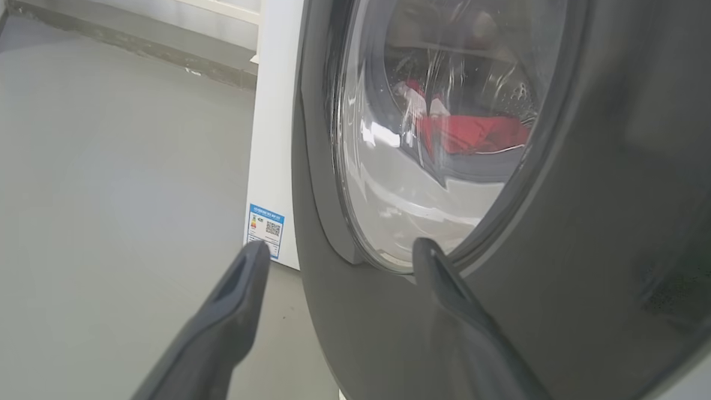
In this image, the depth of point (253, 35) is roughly 143.8 cm.
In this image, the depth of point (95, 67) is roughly 128.6 cm.
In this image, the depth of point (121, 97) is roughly 116.2 cm.
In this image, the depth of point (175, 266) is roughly 67.2 cm.
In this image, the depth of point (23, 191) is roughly 72.6 cm.
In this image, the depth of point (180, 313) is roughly 59.7 cm.
